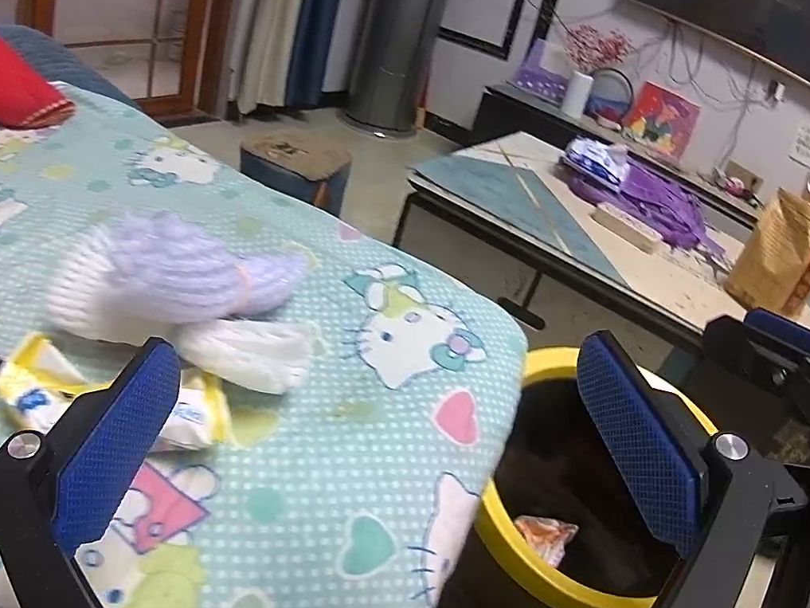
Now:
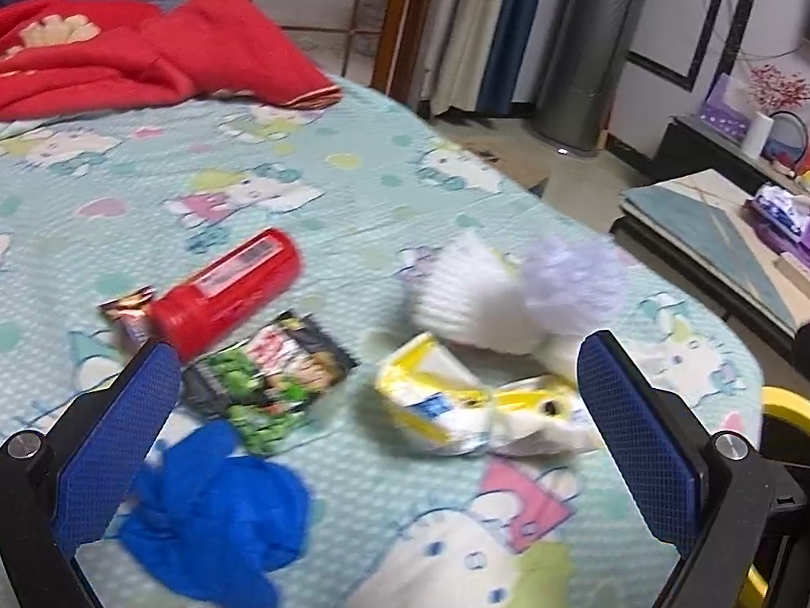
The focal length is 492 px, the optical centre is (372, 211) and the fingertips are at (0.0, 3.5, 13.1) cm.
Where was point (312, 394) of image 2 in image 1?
out of view
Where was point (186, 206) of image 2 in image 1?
out of view
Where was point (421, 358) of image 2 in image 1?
[35, 356]
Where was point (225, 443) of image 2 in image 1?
out of view
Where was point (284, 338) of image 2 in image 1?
out of view
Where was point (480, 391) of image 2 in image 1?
[83, 385]
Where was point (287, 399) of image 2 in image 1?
out of view
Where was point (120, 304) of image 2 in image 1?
out of view
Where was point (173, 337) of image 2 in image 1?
out of view
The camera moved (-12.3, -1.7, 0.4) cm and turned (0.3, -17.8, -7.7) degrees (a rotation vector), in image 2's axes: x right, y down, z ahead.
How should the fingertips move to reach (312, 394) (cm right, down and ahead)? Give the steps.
Same point in image 1: out of view, so can't triangulate
Depth ~ 20.9 cm
Right of the camera ~ -2.7 cm
Down from the camera ~ 8.2 cm
From the fingertips = (right, down, depth) - fingertips = (-2.7, 8.2, 20.9) - (0.0, 3.5, 13.1) = (-2.7, 4.7, 7.8) cm
Is that point where the fingertips would close? no
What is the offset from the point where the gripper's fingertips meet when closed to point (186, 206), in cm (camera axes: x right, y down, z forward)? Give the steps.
Same point in image 1: out of view, so can't triangulate
Depth ~ 33.3 cm
Right of the camera ~ -13.2 cm
Down from the camera ~ -0.4 cm
From the fingertips = (right, down, depth) - fingertips = (-13.2, -0.4, 33.3) - (0.0, 3.5, 13.1) = (-13.2, -3.9, 20.2) cm
Is that point where the fingertips would close? no
